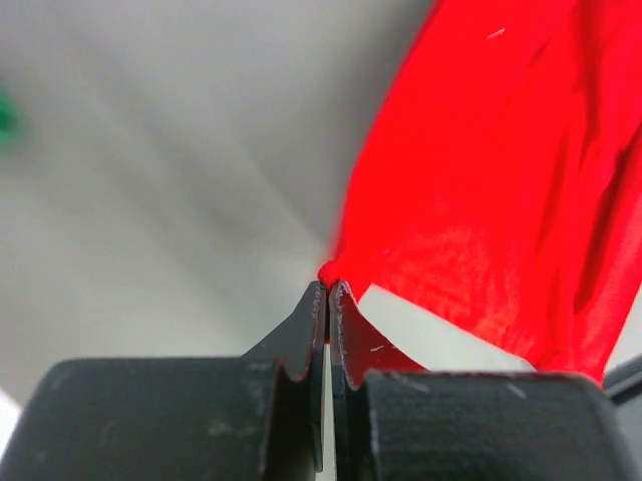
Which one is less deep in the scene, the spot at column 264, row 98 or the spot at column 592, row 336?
The spot at column 264, row 98.
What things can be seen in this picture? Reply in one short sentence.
There is a bright red cloth, a dark two-fingered gripper, a pale surface, a blurry green patch at the left edge and a dark strip at the right edge.
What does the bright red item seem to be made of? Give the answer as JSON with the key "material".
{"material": "fabric"}
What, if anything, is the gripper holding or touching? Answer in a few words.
The corner of a red cloth.
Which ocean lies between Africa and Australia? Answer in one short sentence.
The Indian Ocean lies between Africa and Australia.
